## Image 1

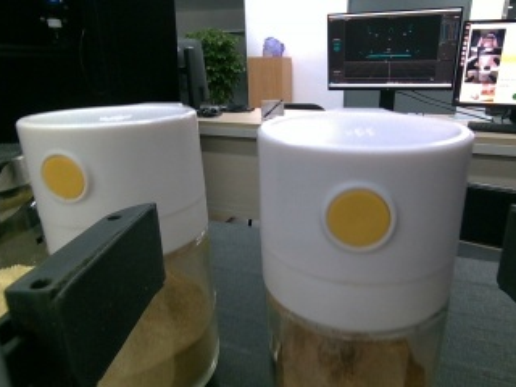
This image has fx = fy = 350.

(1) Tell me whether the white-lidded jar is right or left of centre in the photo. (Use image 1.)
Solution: right
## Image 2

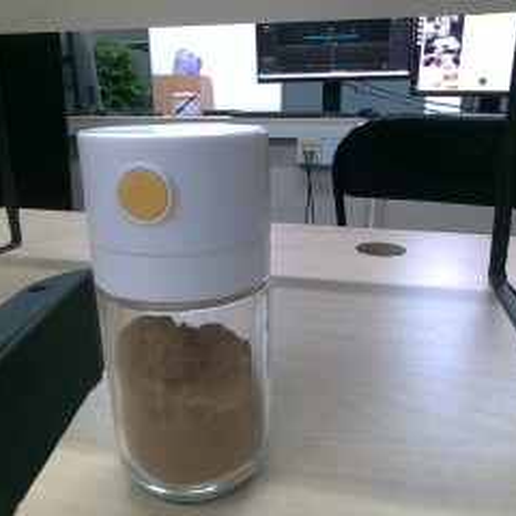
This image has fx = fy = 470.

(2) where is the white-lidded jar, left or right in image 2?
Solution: left
